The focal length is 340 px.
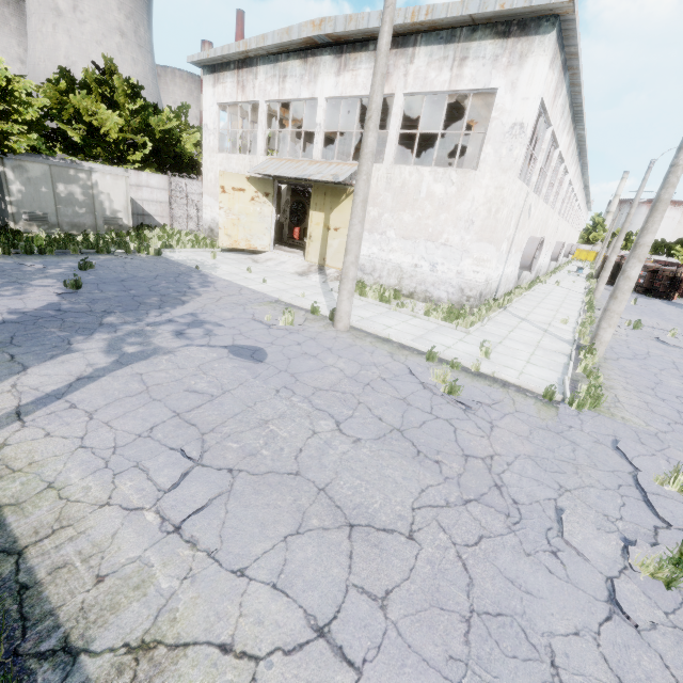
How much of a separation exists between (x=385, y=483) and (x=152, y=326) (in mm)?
6904

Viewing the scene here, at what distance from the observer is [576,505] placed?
4742 millimetres

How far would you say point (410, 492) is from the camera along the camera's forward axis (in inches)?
178

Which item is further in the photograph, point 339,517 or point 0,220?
point 0,220

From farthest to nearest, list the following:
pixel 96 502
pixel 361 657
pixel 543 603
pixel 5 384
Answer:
pixel 5 384 → pixel 96 502 → pixel 543 603 → pixel 361 657

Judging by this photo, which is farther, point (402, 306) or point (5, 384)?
point (402, 306)

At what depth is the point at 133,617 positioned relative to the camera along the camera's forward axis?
280cm

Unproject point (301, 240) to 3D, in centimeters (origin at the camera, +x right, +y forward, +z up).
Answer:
(-334, 2847, 841)

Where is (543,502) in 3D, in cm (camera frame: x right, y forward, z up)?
(279, 471, -221)

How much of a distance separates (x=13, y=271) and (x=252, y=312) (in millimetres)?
7814

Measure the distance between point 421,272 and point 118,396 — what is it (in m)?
12.5

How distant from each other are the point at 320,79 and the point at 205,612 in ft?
63.5

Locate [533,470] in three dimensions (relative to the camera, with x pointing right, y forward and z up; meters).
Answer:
(2.99, 5.32, -2.00)

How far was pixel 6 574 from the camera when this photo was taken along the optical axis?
2953 mm

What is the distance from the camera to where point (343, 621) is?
2.99 metres

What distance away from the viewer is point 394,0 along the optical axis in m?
7.51

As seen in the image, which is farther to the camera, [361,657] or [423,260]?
[423,260]

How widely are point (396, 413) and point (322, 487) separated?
7.67 feet

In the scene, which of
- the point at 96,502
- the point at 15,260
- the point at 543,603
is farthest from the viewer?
the point at 15,260

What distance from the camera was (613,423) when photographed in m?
7.16

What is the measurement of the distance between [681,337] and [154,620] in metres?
22.0

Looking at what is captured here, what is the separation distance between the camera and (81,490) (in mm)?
3834

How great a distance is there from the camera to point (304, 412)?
19.3 ft
